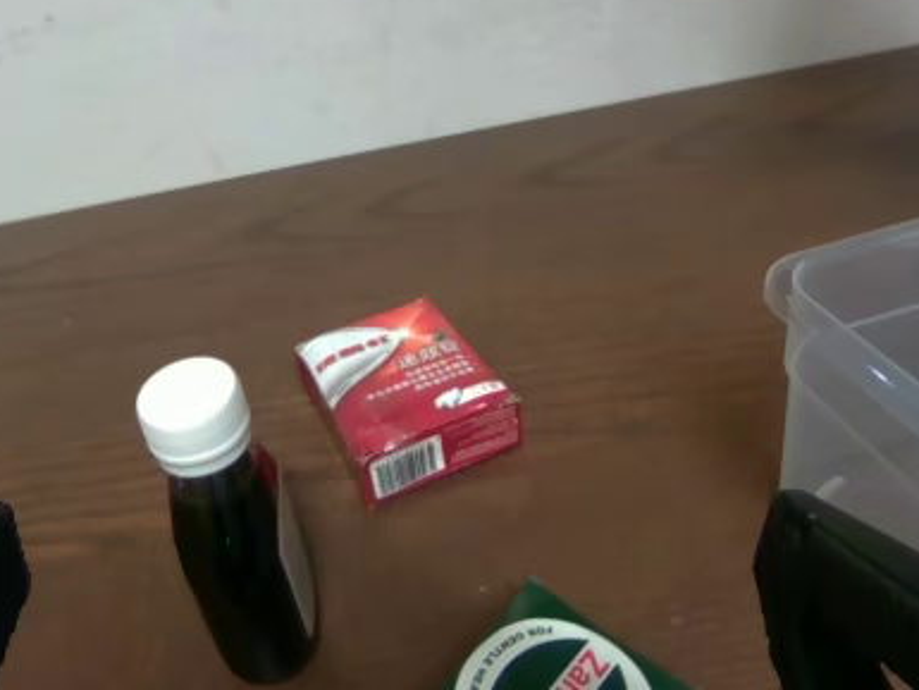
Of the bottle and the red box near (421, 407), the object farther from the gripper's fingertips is the red box.
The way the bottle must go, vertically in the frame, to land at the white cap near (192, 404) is up.
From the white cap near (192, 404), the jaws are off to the right as seen in the photo.
